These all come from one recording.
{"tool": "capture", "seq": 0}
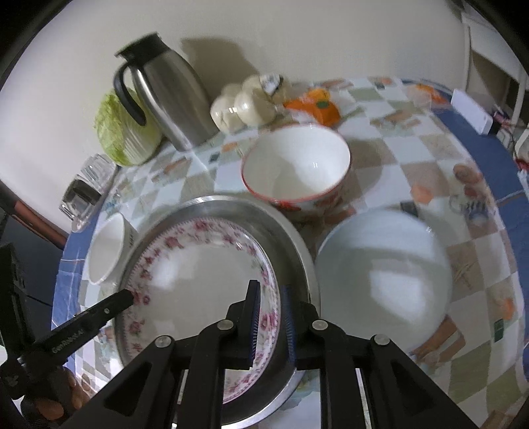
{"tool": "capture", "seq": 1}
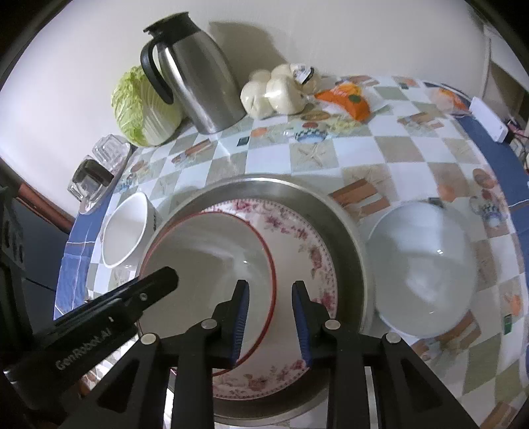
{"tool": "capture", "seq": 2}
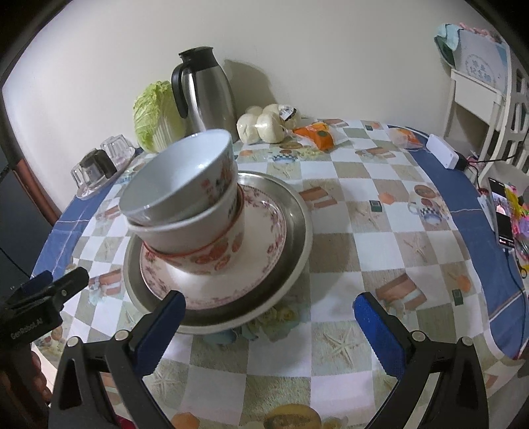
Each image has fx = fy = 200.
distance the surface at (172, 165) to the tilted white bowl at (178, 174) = 0.5 inches.
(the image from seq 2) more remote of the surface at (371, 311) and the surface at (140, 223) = The surface at (140, 223).
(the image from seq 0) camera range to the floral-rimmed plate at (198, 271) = 7.9 inches.
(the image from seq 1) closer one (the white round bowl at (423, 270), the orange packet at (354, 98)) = The white round bowl.
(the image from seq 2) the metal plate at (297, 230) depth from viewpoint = 8.4 inches.
